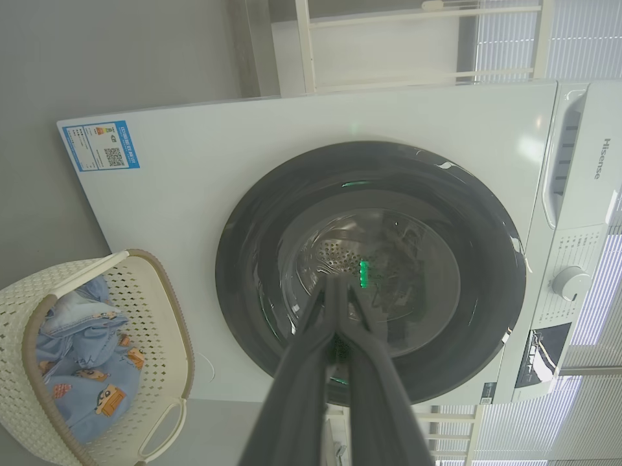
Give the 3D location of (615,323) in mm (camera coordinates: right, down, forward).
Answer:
(1438, 434, 1334)

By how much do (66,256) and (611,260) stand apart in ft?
5.892

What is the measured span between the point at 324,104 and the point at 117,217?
37.2 cm

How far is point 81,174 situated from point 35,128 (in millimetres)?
81

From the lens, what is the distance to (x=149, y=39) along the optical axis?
2.246ft

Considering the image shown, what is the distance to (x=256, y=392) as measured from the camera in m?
0.670

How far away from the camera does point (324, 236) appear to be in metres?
0.495

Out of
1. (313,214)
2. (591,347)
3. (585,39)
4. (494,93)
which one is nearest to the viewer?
(494,93)

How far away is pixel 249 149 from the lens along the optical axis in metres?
0.434

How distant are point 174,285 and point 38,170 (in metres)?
0.254

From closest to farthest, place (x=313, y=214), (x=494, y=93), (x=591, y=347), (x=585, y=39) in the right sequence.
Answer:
(x=494, y=93) → (x=313, y=214) → (x=585, y=39) → (x=591, y=347)

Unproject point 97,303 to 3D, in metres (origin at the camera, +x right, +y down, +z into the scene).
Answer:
(-0.294, 0.097, 0.466)

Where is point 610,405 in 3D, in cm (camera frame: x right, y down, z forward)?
(164.9, 96.3, 154.8)

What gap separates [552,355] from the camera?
511mm

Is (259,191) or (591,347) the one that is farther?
(591,347)

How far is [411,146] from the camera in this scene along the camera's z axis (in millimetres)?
373

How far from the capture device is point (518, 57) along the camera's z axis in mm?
948

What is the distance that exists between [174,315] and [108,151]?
27.2 cm

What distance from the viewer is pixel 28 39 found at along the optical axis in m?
0.447

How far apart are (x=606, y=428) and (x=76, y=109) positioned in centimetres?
270.1

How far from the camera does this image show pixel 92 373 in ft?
1.526

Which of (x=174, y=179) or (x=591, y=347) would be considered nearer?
(x=174, y=179)

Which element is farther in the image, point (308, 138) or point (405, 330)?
point (405, 330)
